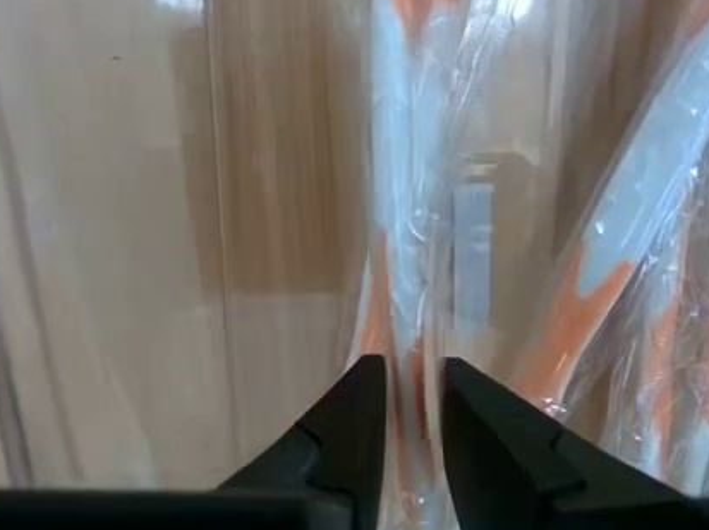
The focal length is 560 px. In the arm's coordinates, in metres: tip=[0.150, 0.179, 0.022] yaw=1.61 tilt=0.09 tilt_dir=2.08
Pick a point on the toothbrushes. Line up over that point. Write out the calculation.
Toothbrushes: pixel (402, 230)
Going straight down, the gripper lands at: (396, 322)
Error right in the image ≈ 0.001 m
Error up in the image ≈ 0.023 m
Image right, in the arm's axes = (cos(yaw), sin(yaw)) = (cos(1.61), sin(1.61)) = (-0.039, 0.999)
Image up, in the arm's axes = (-sin(yaw), cos(yaw)) = (-0.999, -0.039)
Move = error right × image right + error up × image up = 0.001 × (-0.039, 0.999) + 0.023 × (-0.999, -0.039) = (-0.023, 0.000) m
Target = tip + move = (0.150, 0.179) + (-0.023, 0.000) = (0.127, 0.179) m
Distance to move = √((-0.023)² + 0.000²) = 0.023 m
Lined up to begin with (within 0.02 m)? 0.023 ≥ 0.02, so no
